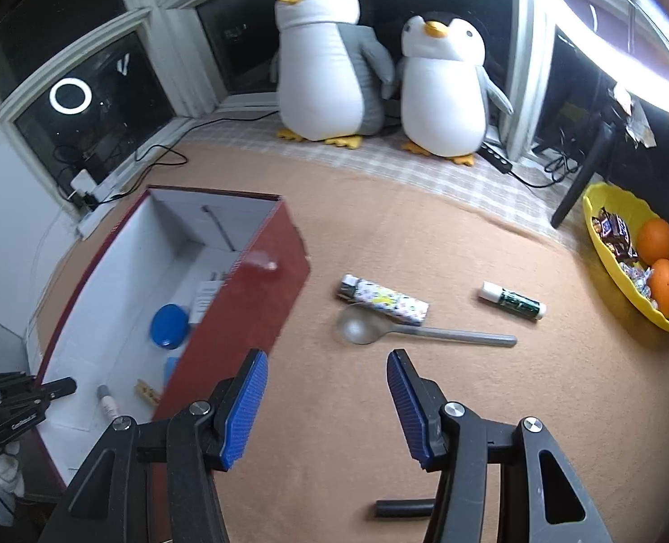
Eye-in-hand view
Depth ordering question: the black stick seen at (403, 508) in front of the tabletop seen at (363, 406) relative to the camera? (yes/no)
Yes.

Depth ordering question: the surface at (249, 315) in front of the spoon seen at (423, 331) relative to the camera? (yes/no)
Yes.

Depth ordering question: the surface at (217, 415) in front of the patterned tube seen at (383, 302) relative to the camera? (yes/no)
Yes.

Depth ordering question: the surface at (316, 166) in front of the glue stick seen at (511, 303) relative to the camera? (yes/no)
No.

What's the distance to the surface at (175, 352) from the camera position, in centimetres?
25.0 cm.

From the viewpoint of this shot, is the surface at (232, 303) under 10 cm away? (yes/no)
No.

